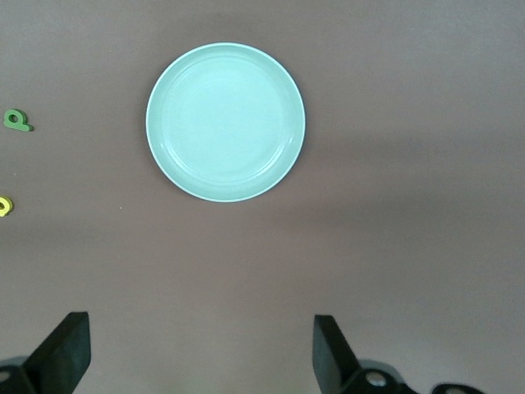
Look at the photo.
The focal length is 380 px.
Question: Compute the distance along the gripper's forward axis from the finger tips to the mint-green plate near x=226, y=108.
Answer: approx. 0.340 m

Question: Could you tell me the side and height adjustment to line the gripper up with the mint-green plate?
Answer: 0.009 m to the right, then 0.118 m up

